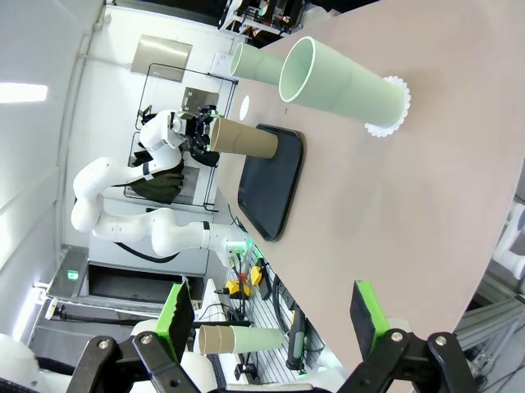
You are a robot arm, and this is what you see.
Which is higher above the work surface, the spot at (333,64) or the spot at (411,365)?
the spot at (411,365)
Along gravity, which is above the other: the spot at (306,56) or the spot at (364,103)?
the spot at (306,56)
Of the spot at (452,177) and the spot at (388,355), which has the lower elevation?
the spot at (452,177)
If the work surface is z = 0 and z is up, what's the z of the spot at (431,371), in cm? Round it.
21 centimetres
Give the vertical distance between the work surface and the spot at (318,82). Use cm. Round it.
15 centimetres
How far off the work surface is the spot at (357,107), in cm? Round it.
7 centimetres
